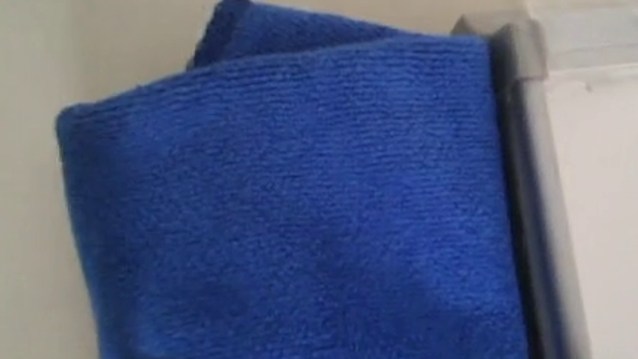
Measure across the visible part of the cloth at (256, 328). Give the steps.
True size ≈ 7.2 cm
Edge pixels: (101, 350), (519, 291)
Size in the image = √((519 − 101)² + (350 − 291)²) = 422 px
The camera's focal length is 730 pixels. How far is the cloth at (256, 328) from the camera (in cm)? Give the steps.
Depth = focal length × true size ÷ size in the image = 730 × 7.2 ÷ 422 = 12.5 cm
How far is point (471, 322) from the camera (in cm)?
12.1
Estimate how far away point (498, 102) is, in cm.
13.5
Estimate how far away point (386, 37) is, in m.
0.126
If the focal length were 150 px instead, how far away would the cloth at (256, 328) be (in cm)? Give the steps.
Depth = focal length × true size ÷ size in the image = 150 × 7.2 ÷ 422 = 2.6 cm
